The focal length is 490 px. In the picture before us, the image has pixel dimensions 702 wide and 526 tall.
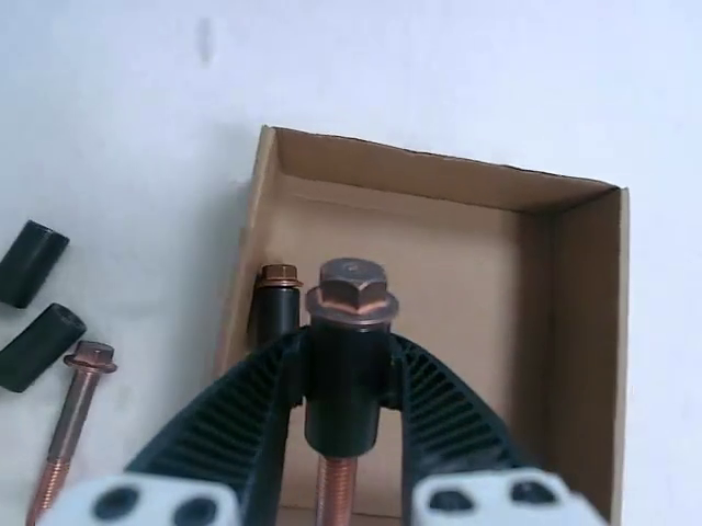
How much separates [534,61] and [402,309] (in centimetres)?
15.7

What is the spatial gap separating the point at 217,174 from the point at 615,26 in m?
0.239

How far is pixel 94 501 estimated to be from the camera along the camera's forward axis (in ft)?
0.235

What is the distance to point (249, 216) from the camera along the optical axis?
191 millimetres

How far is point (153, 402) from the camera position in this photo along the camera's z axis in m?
0.218

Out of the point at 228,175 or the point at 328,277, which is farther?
the point at 228,175

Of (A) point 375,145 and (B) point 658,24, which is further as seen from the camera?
(B) point 658,24

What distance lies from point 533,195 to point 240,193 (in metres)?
0.138

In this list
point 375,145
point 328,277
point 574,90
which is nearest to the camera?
point 328,277

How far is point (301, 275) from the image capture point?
23.3cm

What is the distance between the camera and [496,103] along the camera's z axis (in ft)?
0.870

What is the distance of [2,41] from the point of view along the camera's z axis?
238mm

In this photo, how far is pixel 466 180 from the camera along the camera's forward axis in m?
0.222

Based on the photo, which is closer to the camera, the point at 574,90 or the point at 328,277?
the point at 328,277

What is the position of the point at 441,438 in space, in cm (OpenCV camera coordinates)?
(1.5, 3.2, 9.0)

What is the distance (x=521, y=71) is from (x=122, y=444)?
0.884ft

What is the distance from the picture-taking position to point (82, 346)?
0.204 m

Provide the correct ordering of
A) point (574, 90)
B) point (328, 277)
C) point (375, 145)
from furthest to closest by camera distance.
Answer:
point (574, 90), point (375, 145), point (328, 277)

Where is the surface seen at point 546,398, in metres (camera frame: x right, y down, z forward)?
(0.090, 0.065, 0.240)

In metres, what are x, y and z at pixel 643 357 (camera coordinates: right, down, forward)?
(0.144, 0.048, 0.254)

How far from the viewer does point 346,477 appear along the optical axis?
0.133m

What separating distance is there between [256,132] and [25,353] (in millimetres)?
139

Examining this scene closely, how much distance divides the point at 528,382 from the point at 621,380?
0.163 ft
